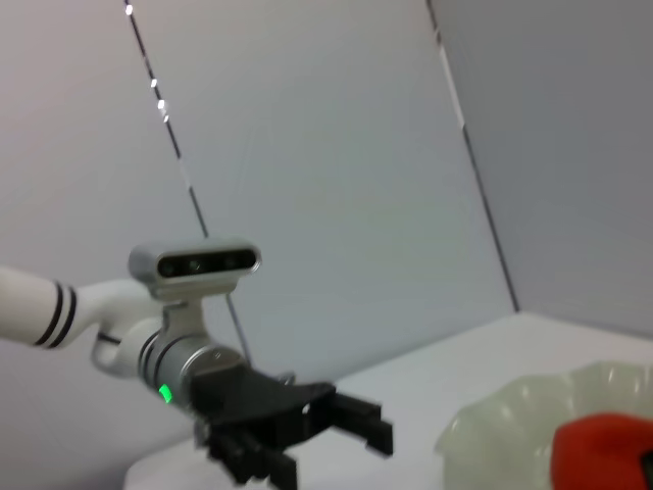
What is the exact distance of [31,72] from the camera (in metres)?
0.79

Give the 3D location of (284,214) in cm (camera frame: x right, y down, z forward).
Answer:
(-7.0, -4.5, 87.6)

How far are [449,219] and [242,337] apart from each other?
13.79 inches

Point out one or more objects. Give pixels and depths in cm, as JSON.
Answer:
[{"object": "orange", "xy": [602, 453], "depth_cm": 39.7}, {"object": "plate", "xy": [510, 413], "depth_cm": 52.1}]

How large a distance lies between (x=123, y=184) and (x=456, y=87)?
19.25 inches

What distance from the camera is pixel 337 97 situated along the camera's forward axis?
2.898 ft

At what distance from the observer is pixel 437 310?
0.93 meters

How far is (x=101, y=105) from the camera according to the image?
0.81 m

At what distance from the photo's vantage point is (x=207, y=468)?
70.7cm

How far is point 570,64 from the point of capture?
675mm

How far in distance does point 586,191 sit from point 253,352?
0.49 m

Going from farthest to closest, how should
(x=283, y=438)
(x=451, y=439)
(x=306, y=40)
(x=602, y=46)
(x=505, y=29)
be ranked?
(x=306, y=40)
(x=505, y=29)
(x=602, y=46)
(x=451, y=439)
(x=283, y=438)

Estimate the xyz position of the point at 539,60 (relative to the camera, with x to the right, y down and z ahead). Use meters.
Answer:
(0.238, -0.214, 0.720)

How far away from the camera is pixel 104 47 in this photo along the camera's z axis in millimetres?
814

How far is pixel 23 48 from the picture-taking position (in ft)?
2.60

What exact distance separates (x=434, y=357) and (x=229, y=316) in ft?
0.95

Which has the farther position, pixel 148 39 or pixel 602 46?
pixel 148 39
